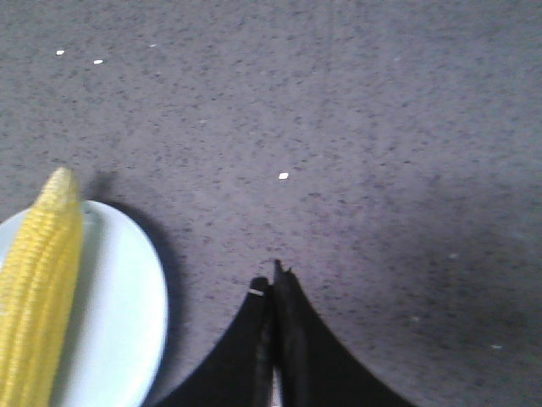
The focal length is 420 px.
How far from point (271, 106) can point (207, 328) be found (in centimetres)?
16.7

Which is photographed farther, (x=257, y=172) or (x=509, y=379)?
(x=257, y=172)

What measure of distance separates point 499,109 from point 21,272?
1.061ft

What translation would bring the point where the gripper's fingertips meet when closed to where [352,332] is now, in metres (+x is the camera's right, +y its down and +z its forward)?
(0.048, 0.052, 0.138)

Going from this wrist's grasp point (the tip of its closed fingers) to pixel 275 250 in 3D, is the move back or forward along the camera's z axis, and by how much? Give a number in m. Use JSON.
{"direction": "forward", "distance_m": 0.165}

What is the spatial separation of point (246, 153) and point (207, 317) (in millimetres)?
119

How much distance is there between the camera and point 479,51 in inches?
11.55

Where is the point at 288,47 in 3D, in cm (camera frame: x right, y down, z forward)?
(1.6, -11.6, 33.2)

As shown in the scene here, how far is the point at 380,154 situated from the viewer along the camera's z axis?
0.286 meters

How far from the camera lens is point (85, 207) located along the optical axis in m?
0.306

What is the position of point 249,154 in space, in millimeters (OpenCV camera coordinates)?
(-14, -29, 310)

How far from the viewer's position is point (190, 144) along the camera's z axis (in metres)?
0.324

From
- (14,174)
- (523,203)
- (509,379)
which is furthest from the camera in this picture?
(14,174)

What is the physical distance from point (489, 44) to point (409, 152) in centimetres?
9.6

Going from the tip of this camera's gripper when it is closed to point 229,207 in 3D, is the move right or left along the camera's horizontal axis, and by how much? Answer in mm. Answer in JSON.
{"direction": "left", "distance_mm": 31}

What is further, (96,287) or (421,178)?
(96,287)

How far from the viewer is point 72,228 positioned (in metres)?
0.280

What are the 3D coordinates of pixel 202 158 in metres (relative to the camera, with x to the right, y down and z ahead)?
(-0.050, -0.026, 0.317)

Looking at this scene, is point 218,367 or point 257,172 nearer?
point 218,367

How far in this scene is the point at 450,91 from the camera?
28.9 cm

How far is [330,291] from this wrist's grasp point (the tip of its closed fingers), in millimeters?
156

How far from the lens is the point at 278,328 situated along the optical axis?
9.1cm

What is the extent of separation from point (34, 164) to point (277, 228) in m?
0.218

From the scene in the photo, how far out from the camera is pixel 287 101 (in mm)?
316

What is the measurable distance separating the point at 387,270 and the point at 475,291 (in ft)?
0.165

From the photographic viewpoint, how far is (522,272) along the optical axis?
244 millimetres

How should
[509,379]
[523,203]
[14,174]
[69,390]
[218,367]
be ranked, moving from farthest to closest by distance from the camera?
[14,174] → [69,390] → [523,203] → [509,379] → [218,367]
